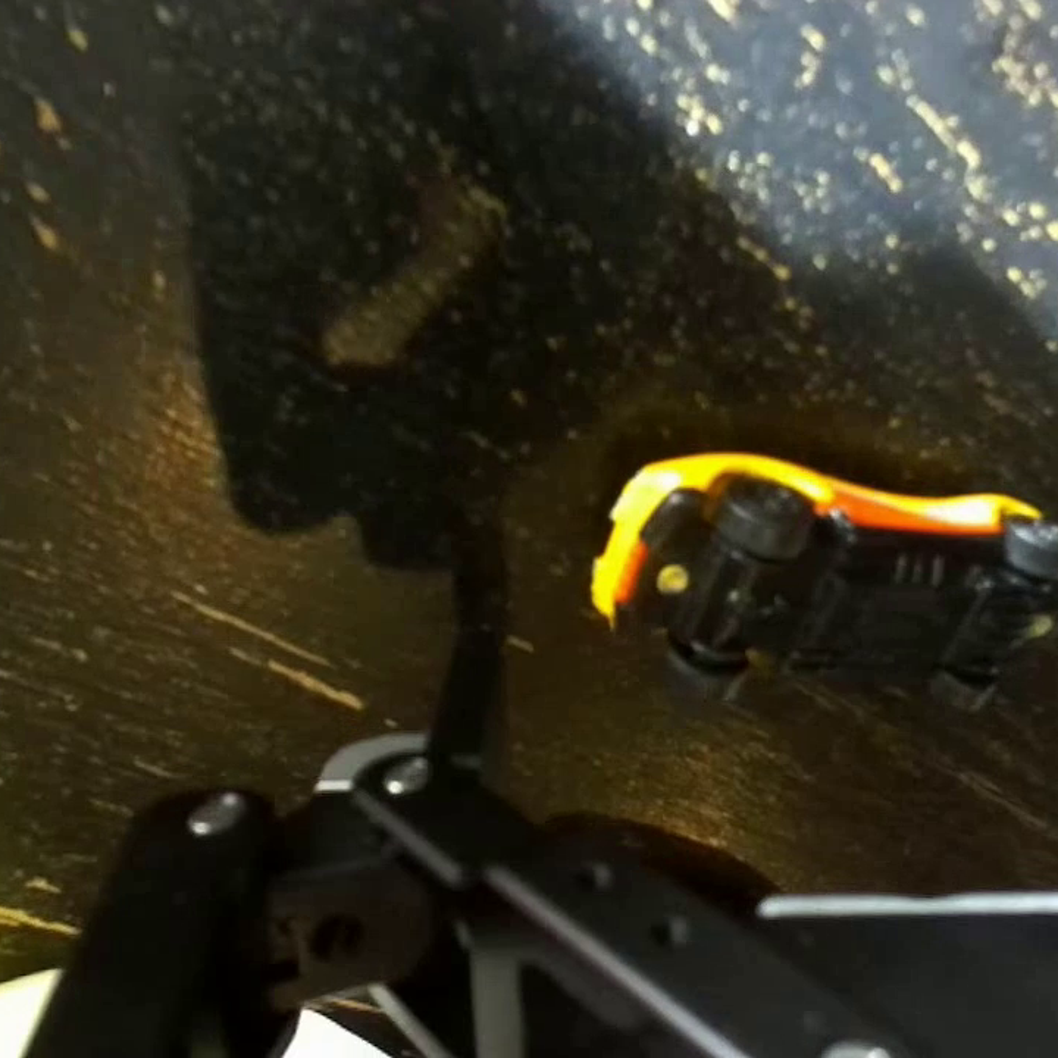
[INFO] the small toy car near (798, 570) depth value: 14.5 cm
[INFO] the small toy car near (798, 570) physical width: 2.8 cm
